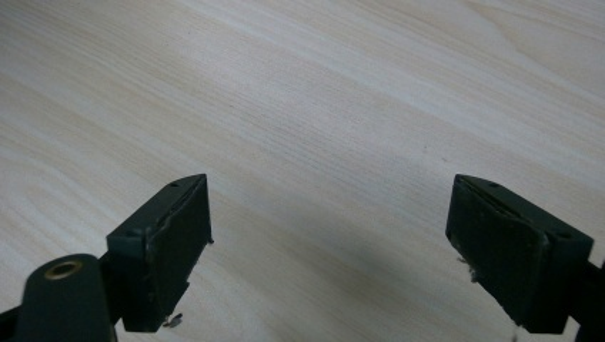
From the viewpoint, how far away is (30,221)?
0.145 metres

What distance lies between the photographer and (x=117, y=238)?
6.3 cm

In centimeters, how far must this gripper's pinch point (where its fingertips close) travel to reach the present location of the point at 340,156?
3.8

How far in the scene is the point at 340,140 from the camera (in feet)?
0.486

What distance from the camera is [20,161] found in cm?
15.3

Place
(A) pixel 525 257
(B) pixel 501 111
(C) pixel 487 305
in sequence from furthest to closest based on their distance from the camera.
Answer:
(B) pixel 501 111 > (C) pixel 487 305 > (A) pixel 525 257

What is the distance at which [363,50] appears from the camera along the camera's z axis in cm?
16.0

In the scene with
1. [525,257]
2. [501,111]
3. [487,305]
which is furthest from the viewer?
[501,111]

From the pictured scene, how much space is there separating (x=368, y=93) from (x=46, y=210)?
0.165 metres

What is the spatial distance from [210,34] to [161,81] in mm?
36

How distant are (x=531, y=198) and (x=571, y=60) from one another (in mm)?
76

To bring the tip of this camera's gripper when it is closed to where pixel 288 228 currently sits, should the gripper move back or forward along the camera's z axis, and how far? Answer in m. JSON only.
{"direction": "forward", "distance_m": 0.027}

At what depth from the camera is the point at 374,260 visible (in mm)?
134

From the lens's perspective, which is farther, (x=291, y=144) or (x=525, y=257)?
(x=291, y=144)

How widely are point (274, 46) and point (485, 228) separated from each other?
13.2cm

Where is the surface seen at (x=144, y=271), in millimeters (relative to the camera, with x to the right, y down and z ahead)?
(-33, 21, 65)

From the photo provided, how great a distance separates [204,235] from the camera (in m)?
0.095

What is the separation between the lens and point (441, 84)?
15.3cm

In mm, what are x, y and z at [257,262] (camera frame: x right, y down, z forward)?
(-19, 40, 136)

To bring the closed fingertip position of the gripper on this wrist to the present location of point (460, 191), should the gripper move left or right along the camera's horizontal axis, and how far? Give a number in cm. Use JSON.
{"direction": "right", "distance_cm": 3.6}

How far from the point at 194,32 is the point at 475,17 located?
150 mm

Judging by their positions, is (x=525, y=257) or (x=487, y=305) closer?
(x=525, y=257)

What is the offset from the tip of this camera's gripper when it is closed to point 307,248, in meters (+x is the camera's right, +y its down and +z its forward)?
(-0.006, 0.028, 0.024)

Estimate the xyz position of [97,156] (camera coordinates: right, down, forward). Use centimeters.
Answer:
(-10.1, -0.7, 15.2)

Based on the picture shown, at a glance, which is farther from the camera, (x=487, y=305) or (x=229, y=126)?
(x=229, y=126)

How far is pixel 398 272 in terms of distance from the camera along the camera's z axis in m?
0.132

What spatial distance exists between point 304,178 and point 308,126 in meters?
0.026
